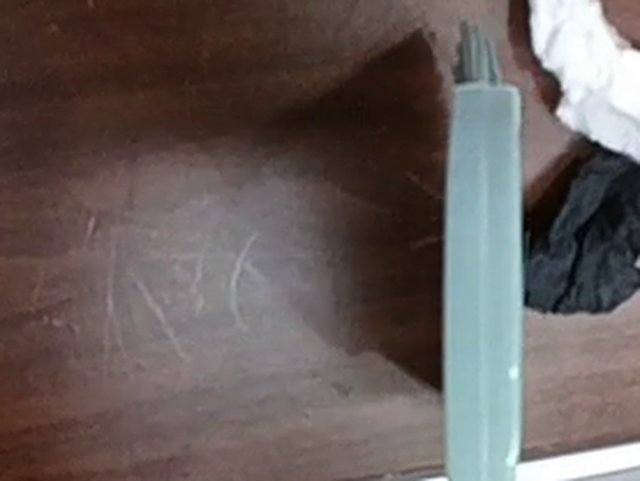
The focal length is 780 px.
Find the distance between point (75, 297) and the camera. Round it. 0.21 metres
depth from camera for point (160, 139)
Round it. 0.20 metres
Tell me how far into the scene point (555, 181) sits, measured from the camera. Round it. 0.21 metres
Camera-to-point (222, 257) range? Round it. 0.21 metres
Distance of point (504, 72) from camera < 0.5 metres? Yes
